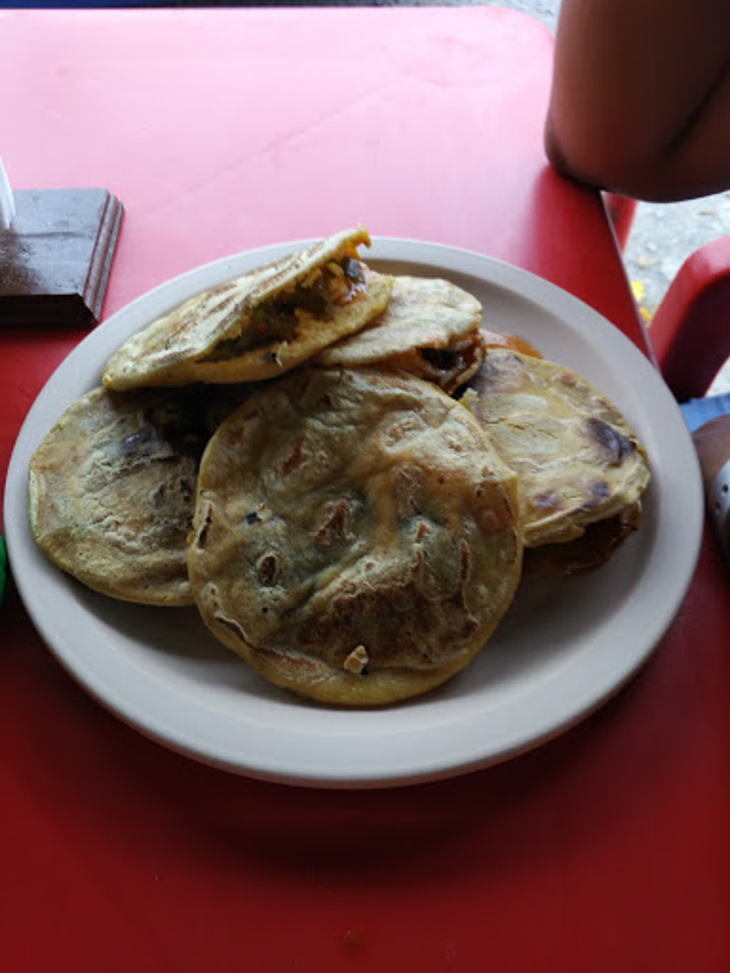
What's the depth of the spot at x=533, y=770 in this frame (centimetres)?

41.2 centimetres.

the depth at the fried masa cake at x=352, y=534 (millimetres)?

427 millimetres.

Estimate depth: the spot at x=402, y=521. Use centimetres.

42.1 centimetres.

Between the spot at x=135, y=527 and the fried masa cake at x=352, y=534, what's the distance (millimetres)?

81 millimetres.

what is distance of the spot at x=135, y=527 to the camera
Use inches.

17.4 inches.

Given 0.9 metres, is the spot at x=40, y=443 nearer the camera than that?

Yes.

